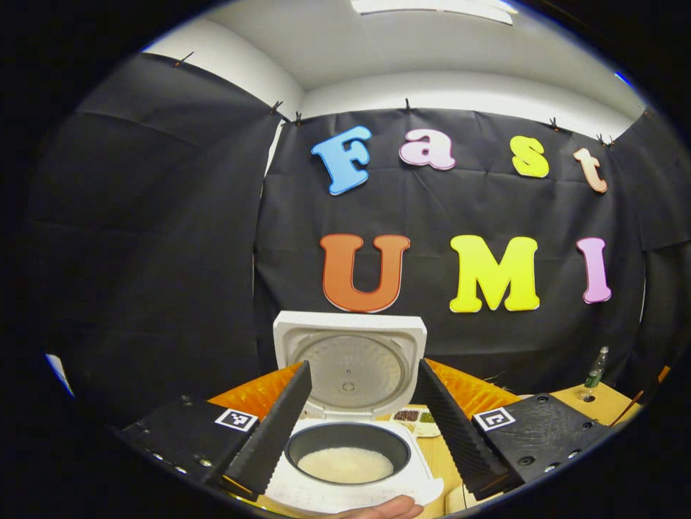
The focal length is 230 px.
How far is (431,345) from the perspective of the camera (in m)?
0.68

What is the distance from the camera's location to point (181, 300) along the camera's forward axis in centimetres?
58.6

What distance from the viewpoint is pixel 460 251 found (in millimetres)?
720

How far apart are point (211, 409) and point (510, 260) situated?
0.88 m

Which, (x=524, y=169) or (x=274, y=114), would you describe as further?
(x=274, y=114)

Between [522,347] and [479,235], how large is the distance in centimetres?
49.5

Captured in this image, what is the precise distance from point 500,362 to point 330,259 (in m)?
0.76

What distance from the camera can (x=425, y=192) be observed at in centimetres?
78.9

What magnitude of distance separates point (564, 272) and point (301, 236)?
1.03 m

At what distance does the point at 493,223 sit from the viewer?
69.7 centimetres

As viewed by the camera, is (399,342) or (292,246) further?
(292,246)

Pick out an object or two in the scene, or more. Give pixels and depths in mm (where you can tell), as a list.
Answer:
- rice cooker (351,461)
- sectioned dish (416,422): 465 mm
- table (603,404)
- bottle (596,372)

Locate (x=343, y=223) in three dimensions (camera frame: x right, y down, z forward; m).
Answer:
(-0.008, -0.155, 0.853)

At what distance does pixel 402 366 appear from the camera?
0.31 meters

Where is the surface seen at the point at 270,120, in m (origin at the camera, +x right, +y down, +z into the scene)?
(-0.378, -0.740, 0.853)

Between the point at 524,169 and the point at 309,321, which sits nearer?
the point at 309,321

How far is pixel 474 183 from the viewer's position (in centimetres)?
73.1

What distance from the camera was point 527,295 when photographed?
0.61 metres
